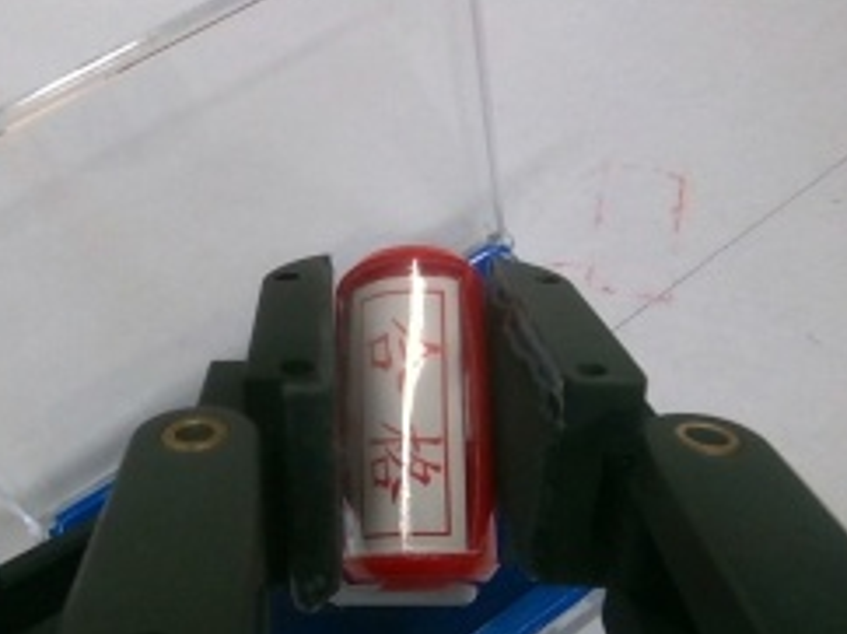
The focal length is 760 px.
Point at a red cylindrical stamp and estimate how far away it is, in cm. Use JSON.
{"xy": [411, 295], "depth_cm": 10.6}
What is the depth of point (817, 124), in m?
0.226
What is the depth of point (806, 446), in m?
0.193
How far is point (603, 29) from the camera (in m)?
0.240
